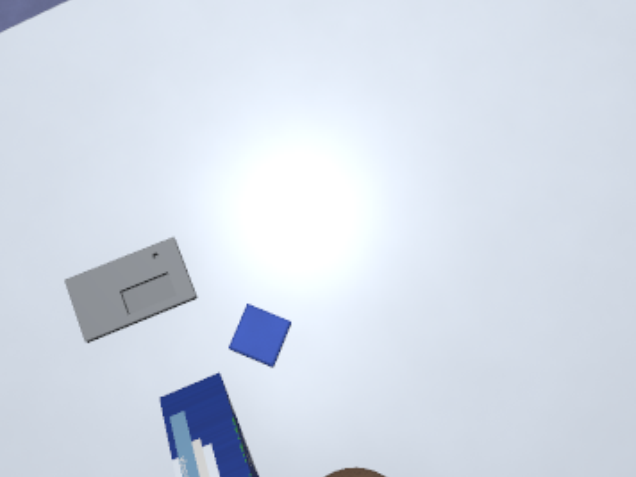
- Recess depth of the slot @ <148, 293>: 0.007 meters
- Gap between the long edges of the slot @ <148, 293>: 0.018 meters
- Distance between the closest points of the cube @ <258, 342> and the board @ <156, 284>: 0.036 meters
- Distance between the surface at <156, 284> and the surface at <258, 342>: 0.089 meters
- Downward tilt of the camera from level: 78 degrees
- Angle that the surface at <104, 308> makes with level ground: 0 degrees
